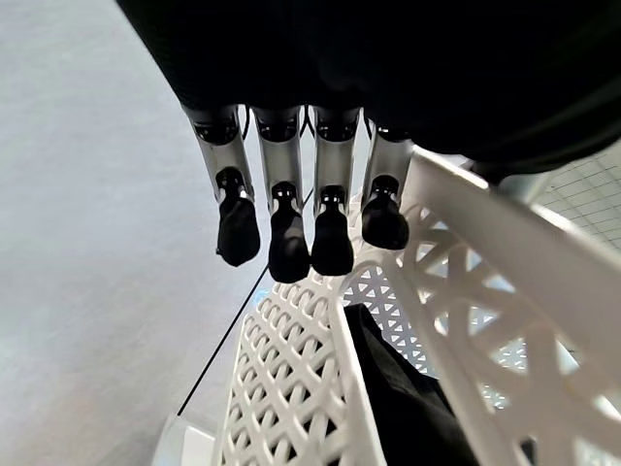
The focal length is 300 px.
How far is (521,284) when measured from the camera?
0.305 feet

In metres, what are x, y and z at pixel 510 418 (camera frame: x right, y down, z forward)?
(0.044, 0.038, 0.069)

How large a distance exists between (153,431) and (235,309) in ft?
0.700

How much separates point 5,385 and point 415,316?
0.573 meters

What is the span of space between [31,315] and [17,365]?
0.226 feet

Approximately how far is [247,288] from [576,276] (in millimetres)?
526

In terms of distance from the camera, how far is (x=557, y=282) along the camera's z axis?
7.7 cm

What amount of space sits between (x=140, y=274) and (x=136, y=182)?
0.158m

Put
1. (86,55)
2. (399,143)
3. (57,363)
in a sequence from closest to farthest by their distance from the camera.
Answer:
(399,143) → (57,363) → (86,55)

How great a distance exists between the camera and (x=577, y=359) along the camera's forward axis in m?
0.066

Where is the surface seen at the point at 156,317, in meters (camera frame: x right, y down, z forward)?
(-0.259, 0.109, 0.494)

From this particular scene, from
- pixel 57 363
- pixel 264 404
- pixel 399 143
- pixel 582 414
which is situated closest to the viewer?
pixel 582 414

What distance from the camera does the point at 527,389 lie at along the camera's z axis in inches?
2.75

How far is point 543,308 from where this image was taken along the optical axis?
0.079m

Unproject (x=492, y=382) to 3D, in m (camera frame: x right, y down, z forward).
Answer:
(0.044, 0.033, 0.077)

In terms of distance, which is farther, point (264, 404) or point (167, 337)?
point (167, 337)

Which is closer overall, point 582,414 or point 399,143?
point 582,414

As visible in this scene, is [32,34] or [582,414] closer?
[582,414]

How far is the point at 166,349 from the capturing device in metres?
0.490

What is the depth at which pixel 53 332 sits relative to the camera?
43.8 centimetres

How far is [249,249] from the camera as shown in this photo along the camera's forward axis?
0.366 ft

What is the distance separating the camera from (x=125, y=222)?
0.502 meters
